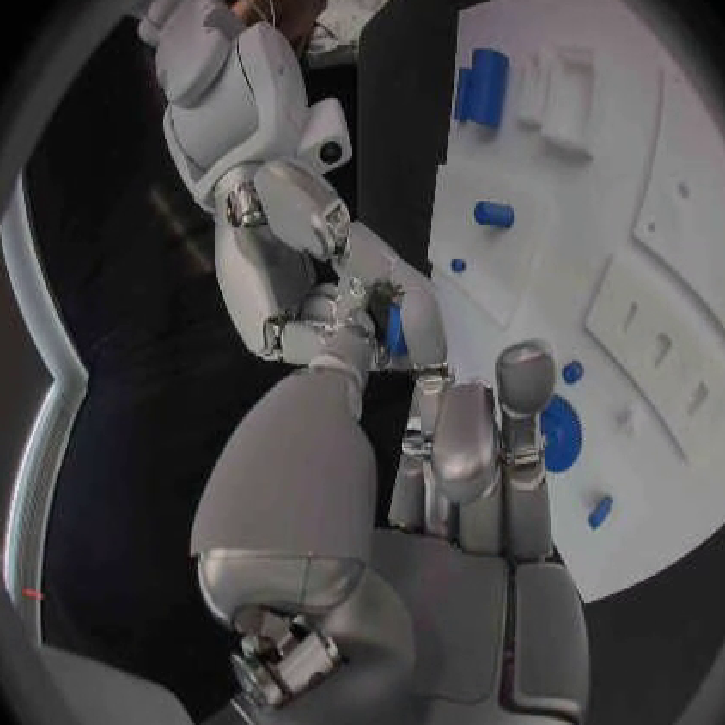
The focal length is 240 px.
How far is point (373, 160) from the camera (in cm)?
39.2
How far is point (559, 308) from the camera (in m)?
0.15
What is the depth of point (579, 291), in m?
0.13
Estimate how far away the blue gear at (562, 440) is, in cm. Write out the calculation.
Actual size ~ 5.3 cm
Edge pixels: (559, 395), (565, 469)
Size in the image = sqrt((565 - 559)**2 + (469 - 395)**2) = 74 px
Depth = focal length * actual size / size in the image = 240 * 5.3 / 74 = 17.2 cm
